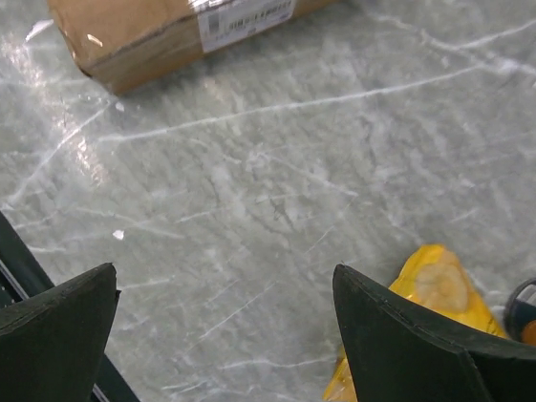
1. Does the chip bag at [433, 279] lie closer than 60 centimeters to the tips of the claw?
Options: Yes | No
Yes
